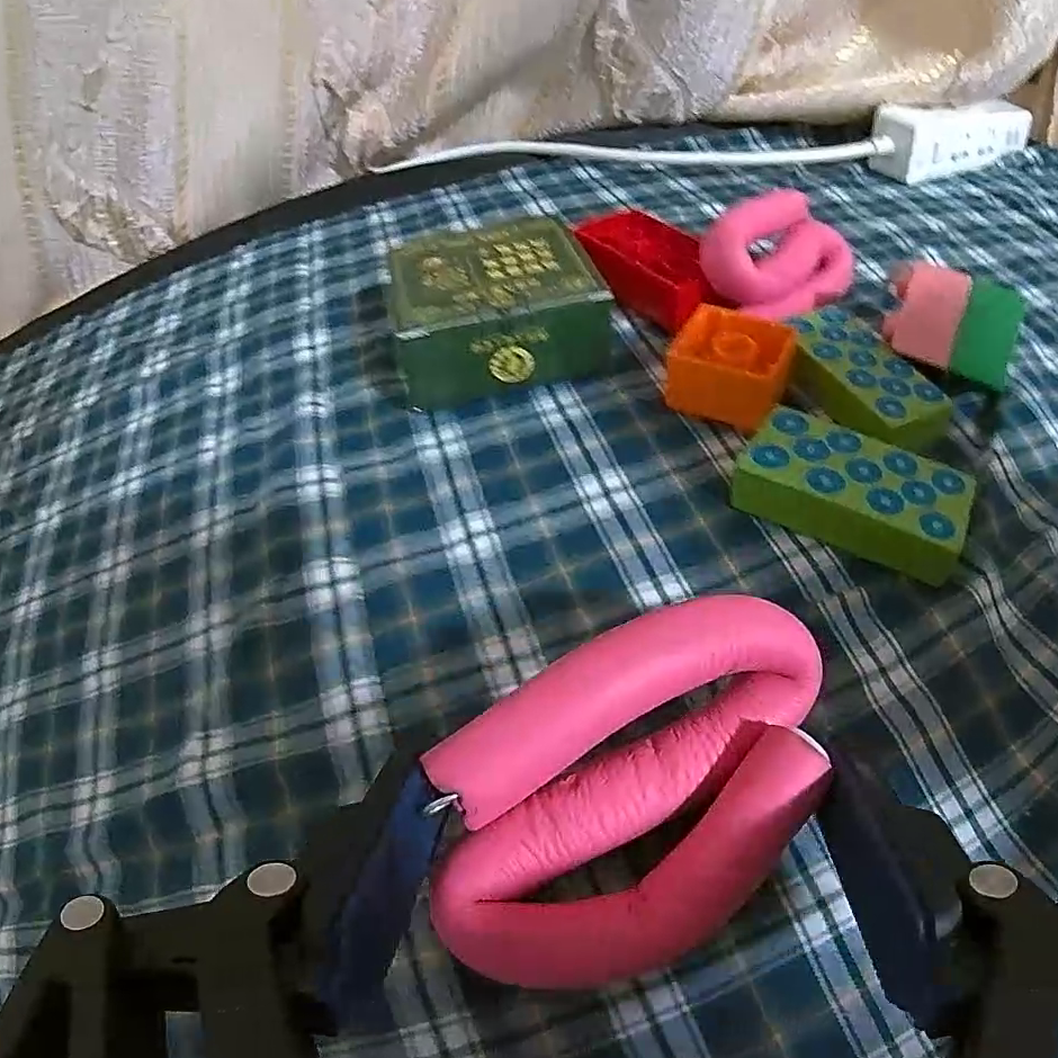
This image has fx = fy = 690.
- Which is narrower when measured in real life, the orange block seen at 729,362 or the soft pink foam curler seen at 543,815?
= orange block
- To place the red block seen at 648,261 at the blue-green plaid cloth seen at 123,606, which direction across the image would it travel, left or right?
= left
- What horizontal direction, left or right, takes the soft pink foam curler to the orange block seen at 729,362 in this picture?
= right
